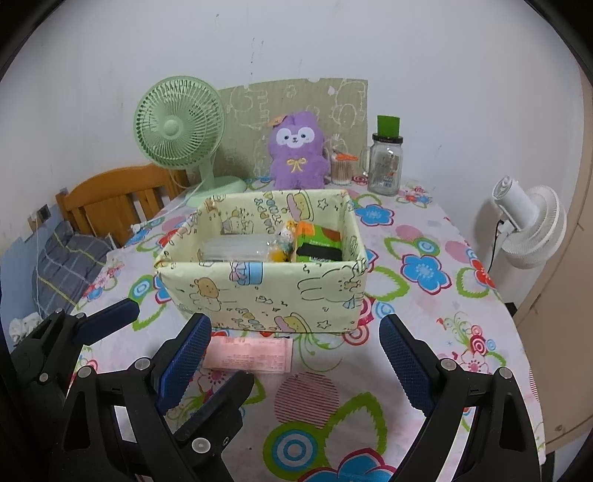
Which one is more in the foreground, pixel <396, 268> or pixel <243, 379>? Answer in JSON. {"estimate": "pixel <243, 379>"}
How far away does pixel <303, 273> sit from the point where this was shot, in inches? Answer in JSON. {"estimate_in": 6.8}
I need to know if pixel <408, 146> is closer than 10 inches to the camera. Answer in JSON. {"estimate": false}
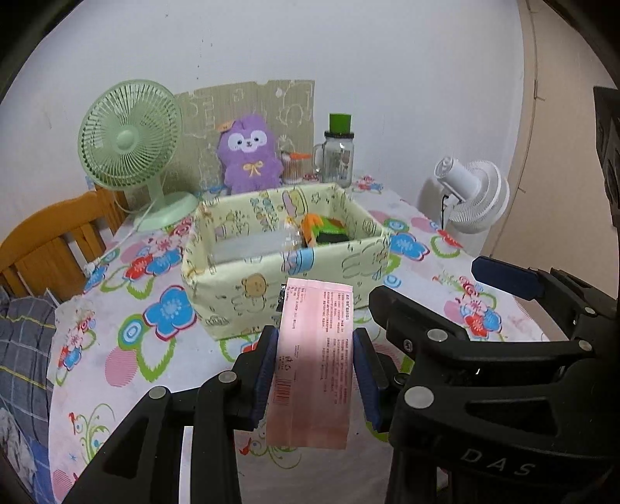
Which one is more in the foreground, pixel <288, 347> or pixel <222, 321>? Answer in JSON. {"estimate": "pixel <288, 347>"}
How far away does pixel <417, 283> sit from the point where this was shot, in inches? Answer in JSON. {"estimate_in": 12.1}
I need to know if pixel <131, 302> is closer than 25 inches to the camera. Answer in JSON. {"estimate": true}
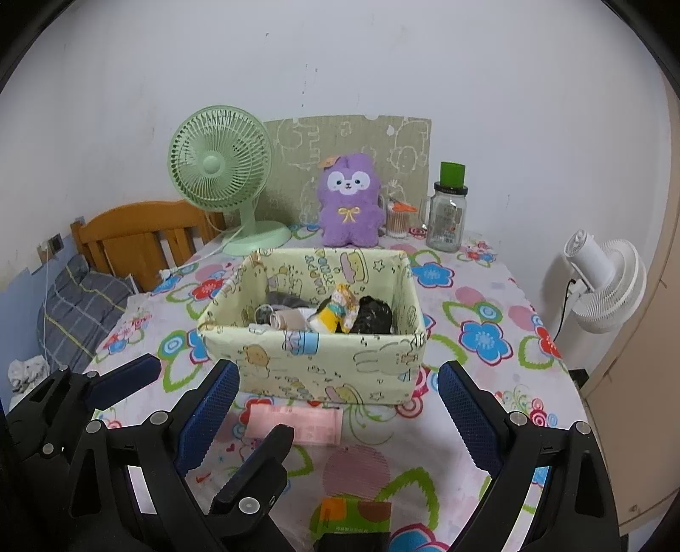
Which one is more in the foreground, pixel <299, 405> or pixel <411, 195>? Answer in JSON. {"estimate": "pixel <299, 405>"}
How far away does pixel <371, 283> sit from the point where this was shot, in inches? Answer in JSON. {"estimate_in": 12.8}
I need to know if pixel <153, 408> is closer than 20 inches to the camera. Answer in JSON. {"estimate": true}
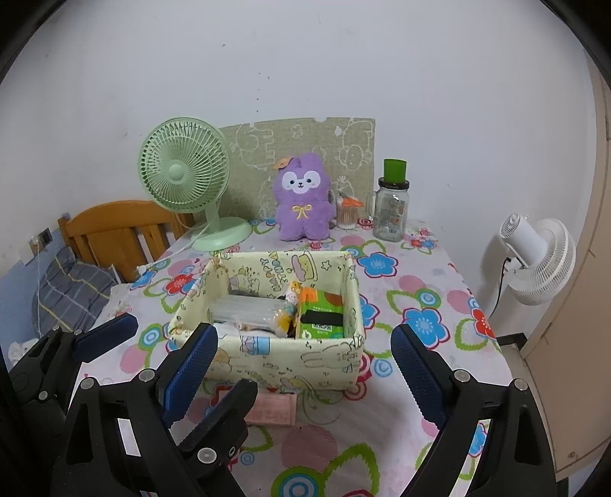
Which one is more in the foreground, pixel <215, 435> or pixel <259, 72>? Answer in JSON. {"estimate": "pixel <215, 435>"}
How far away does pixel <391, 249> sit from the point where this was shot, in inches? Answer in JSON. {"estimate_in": 19.5}
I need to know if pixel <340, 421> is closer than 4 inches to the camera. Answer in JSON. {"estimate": false}
